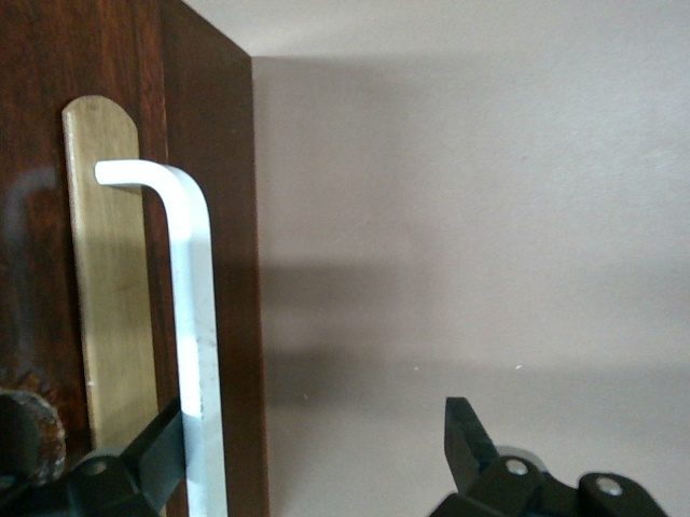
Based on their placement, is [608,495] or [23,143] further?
[23,143]

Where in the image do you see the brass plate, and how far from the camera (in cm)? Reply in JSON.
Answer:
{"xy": [109, 270], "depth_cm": 14.4}

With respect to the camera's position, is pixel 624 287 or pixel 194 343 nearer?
pixel 194 343

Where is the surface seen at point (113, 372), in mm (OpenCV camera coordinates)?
(-82, 38, 144)

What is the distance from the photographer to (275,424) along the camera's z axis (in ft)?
0.979

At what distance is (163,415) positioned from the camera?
133 millimetres

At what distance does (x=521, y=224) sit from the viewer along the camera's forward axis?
0.802ft

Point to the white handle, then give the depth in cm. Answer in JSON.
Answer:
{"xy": [195, 324], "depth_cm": 12.9}

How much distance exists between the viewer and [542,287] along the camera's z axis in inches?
9.63

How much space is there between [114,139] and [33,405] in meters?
0.093

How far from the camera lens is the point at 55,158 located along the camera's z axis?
134mm

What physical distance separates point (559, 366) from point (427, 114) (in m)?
0.170

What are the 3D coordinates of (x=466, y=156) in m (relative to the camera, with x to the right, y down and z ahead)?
(0.070, -0.064, 0.249)

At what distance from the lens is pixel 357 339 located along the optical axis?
277mm

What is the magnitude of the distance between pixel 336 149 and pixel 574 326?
0.589 ft

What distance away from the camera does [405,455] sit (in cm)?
27.5

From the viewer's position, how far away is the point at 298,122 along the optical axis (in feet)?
0.897

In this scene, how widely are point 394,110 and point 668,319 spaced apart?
0.197 m

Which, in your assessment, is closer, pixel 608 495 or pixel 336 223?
pixel 608 495
